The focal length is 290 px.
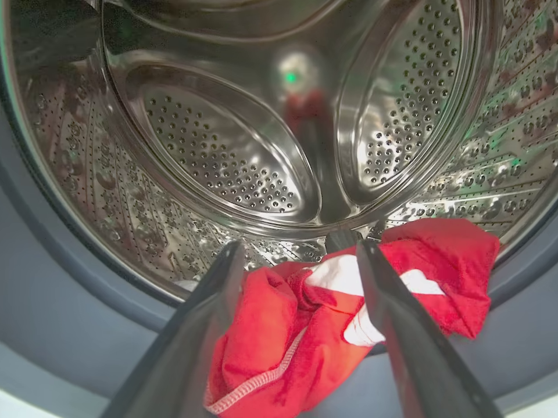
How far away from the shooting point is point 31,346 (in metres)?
0.134

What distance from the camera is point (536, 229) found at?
14.5cm

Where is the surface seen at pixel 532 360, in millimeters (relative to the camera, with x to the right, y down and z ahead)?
(130, 78, 126)

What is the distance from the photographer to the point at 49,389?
128mm

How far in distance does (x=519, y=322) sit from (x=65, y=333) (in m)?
0.247

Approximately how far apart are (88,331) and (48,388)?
3.8cm

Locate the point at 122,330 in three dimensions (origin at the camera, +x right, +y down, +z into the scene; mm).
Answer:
(-98, 77, 179)

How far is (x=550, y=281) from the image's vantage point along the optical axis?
13.1cm

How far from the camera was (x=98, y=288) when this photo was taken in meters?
0.191

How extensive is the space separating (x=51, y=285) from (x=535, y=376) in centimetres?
26.6

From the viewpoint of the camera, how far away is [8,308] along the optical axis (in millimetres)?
135

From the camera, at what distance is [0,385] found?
0.374 ft

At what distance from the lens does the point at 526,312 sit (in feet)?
0.448

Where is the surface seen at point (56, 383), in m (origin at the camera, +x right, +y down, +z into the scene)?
(-0.106, 0.083, 0.132)

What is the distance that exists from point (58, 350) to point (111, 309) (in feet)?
0.139

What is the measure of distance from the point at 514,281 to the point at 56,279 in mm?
268

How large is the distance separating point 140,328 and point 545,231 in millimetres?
249

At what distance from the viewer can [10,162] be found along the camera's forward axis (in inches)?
6.63
